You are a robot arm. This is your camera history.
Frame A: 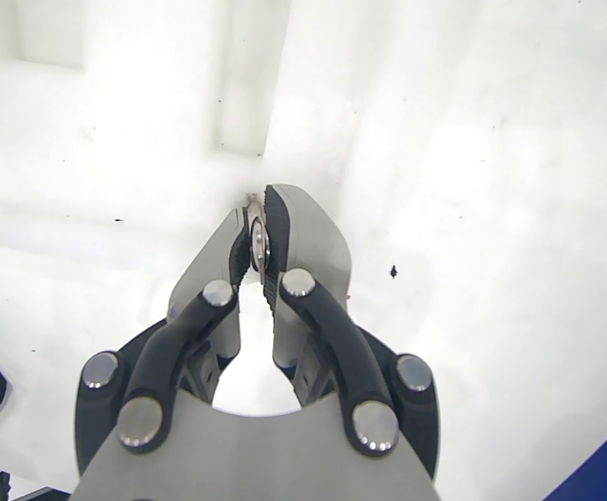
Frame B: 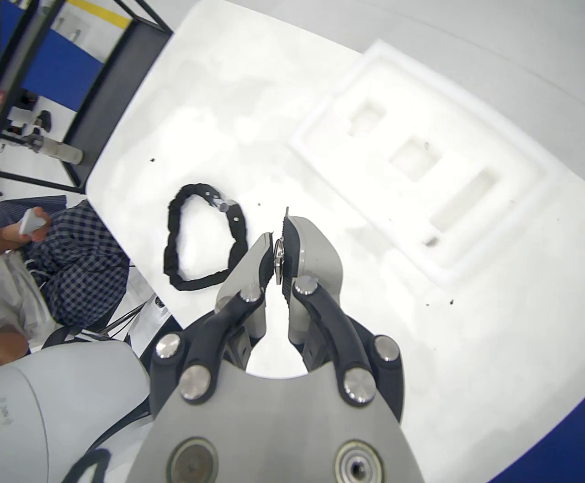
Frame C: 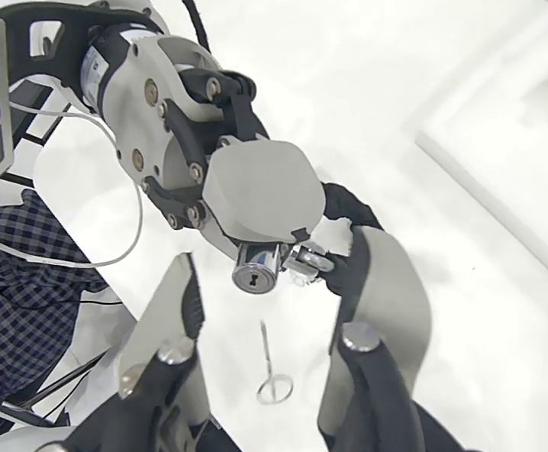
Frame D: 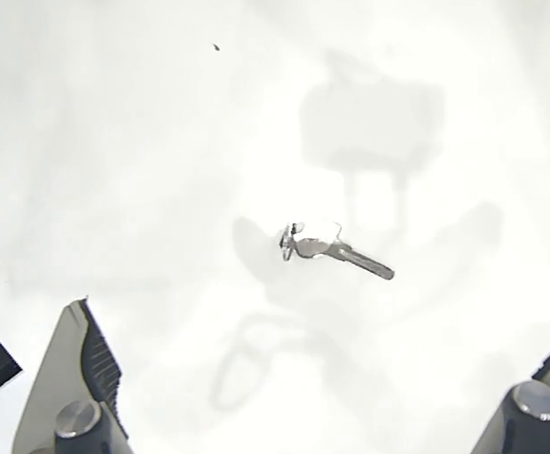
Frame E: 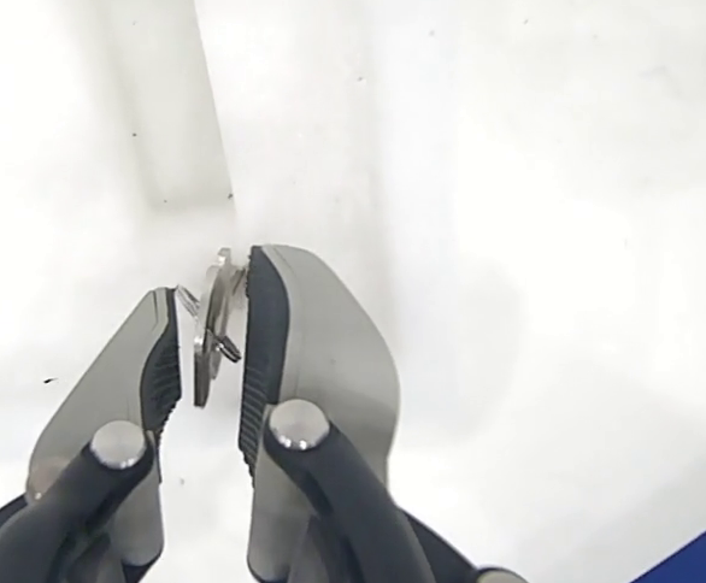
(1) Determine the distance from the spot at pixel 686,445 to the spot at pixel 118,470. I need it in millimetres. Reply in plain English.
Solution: Straight line: 220 mm.
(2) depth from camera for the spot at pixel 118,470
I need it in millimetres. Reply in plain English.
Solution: I'd estimate 77 mm.
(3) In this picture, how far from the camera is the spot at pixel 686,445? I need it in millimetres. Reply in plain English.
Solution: The spot at pixel 686,445 sits about 232 mm away.
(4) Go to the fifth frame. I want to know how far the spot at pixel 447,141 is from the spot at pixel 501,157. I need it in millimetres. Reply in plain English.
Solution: 16 mm
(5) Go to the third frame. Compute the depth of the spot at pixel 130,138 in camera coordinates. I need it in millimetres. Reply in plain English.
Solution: It's 198 mm away.
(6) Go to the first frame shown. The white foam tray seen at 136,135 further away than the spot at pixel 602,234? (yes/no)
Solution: No.
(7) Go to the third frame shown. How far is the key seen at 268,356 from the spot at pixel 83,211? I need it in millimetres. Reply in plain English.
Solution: My estimate is 362 mm.
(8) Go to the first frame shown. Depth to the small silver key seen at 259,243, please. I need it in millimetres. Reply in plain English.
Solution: 109 mm from the camera.
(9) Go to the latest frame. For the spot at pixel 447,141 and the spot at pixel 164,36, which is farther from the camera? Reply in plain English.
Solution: The spot at pixel 447,141 is further.
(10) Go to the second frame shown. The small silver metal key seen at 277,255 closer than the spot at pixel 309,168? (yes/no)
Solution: Yes.
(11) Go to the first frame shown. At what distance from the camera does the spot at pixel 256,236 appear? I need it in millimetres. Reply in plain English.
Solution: It's 110 mm away.
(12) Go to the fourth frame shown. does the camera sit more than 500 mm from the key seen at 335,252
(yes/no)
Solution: No.
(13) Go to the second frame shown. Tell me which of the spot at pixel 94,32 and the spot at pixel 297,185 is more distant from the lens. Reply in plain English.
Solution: That's the spot at pixel 94,32.
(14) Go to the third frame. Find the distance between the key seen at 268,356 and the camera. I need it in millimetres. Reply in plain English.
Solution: Depth: 430 mm.
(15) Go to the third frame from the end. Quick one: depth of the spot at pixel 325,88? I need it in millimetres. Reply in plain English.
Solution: Looks like 457 mm.
